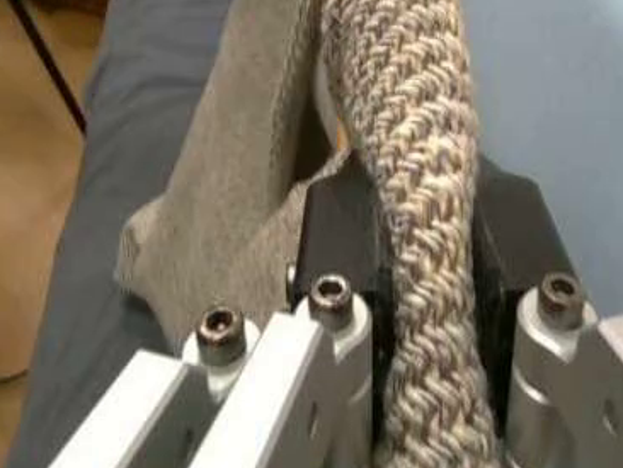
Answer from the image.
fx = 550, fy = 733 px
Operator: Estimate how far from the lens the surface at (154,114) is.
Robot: That's 32.0 inches.
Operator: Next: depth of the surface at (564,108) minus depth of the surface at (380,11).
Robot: It's 22.0 inches deeper.
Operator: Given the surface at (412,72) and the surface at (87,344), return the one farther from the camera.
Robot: That would be the surface at (87,344).
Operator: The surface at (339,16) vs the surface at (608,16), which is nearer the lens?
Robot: I'd say the surface at (339,16).
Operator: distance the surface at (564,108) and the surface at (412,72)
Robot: The distance is about 25.4 inches.
